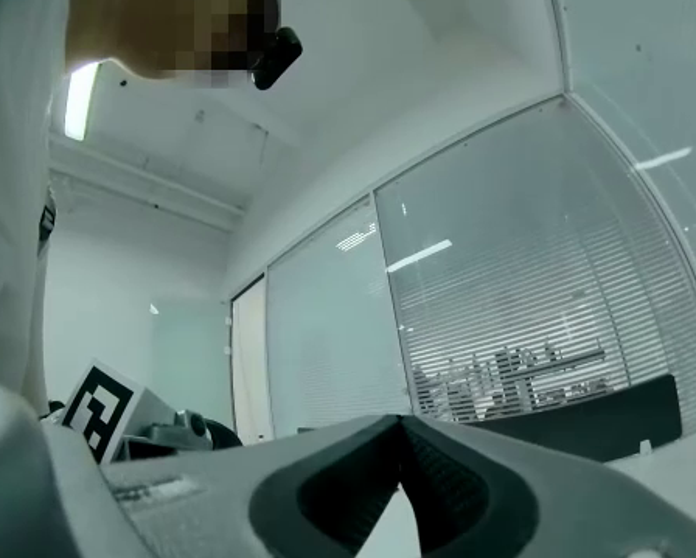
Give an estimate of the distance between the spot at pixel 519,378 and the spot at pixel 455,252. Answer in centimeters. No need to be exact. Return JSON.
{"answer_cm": 61}
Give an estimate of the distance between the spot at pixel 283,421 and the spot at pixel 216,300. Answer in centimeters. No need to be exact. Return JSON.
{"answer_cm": 174}
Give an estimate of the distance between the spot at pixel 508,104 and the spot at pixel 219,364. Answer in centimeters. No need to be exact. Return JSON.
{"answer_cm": 330}
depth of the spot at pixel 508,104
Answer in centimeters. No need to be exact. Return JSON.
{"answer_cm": 95}
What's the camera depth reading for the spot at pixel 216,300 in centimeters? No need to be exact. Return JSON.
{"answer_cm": 272}
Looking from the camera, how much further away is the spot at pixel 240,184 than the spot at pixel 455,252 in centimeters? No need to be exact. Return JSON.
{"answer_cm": 178}
